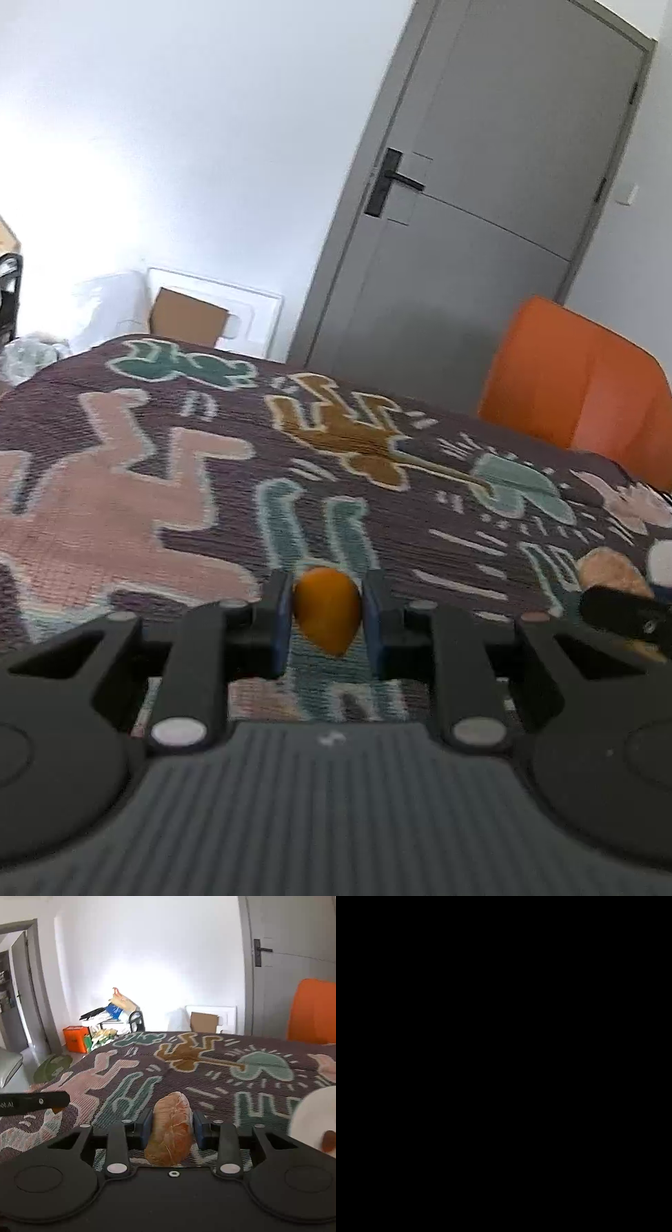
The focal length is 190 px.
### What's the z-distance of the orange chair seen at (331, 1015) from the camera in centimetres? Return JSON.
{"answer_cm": 49.2}

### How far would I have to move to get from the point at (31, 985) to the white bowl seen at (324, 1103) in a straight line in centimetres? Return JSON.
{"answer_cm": 307.2}

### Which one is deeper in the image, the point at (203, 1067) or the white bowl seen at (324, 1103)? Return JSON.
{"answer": "point at (203, 1067)"}

